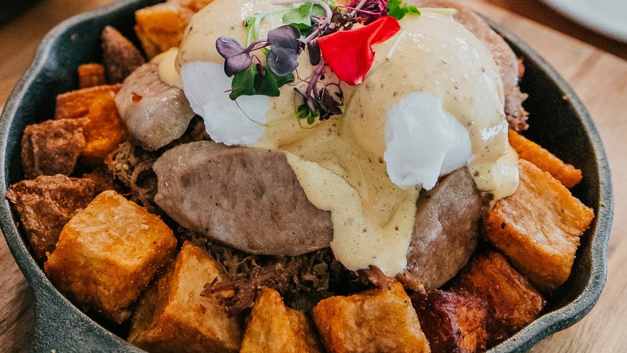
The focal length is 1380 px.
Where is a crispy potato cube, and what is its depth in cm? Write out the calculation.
Pixel: (109, 255)
Edge pixels: (67, 297), (151, 214)
Size in the image = √((151 − 67)² + (297 − 214)²) = 118 px
Real size ≈ 3.3 cm
Distance from the camera = focal length × real size ÷ size in the image = 1380 × 3.3 ÷ 118 = 38.6 cm
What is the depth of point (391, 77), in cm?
37.0
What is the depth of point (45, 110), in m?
0.436
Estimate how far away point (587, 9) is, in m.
0.534
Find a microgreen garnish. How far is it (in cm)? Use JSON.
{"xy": [320, 43], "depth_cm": 37.6}
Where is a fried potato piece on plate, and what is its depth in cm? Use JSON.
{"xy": [187, 317], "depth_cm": 37.1}
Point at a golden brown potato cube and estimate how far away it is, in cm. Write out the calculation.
Pixel: (539, 227)
Edge pixels: (525, 159), (551, 291)
Size in the image = √((551 − 525)² + (291 − 159)²) = 135 px
Real size ≈ 3.9 cm
Distance from the camera = focal length × real size ÷ size in the image = 1380 × 3.9 ÷ 135 = 39.9 cm
